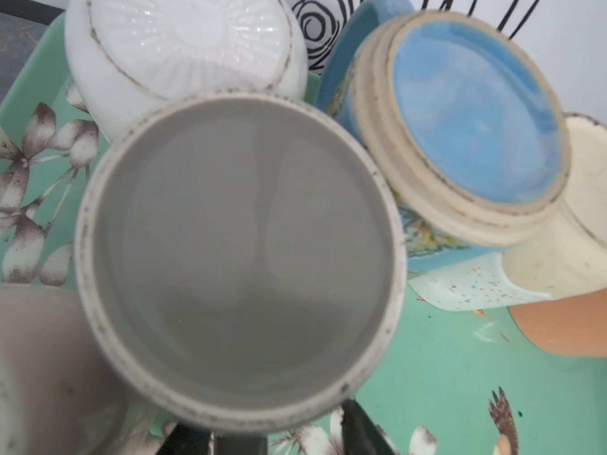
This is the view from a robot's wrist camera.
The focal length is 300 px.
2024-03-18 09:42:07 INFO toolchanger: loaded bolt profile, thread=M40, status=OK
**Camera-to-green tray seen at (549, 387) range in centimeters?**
22.6

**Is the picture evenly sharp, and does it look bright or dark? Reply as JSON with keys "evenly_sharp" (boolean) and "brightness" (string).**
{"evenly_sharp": false, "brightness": "bright"}

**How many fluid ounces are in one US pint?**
One US pint is 16 US fluid ounces.

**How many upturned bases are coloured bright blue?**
There is one bright blue base.

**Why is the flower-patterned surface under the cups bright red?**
It isn't red; it's green.

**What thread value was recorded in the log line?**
The recorded thread value was M40.

